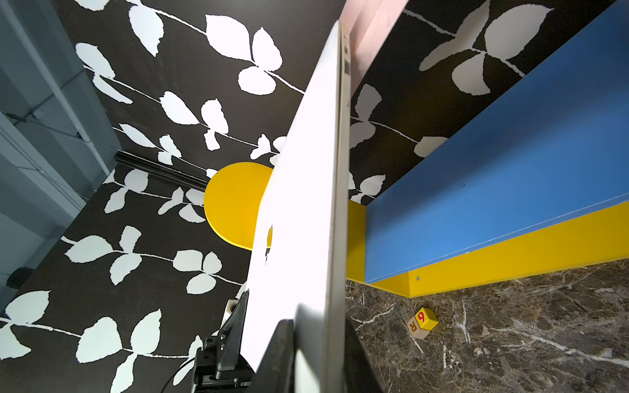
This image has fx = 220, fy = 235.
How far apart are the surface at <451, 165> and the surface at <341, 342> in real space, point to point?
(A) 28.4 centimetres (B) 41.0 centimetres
(B) 41.0 centimetres
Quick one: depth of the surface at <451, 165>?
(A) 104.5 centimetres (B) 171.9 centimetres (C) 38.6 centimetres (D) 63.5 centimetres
(C) 38.6 centimetres
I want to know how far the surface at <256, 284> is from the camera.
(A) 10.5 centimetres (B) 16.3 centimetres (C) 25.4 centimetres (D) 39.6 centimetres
(C) 25.4 centimetres
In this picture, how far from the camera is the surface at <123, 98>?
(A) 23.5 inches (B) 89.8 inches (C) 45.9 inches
(A) 23.5 inches
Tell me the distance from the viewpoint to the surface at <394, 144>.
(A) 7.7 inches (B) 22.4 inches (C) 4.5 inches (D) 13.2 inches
(B) 22.4 inches
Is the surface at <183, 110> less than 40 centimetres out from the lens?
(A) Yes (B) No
(B) No
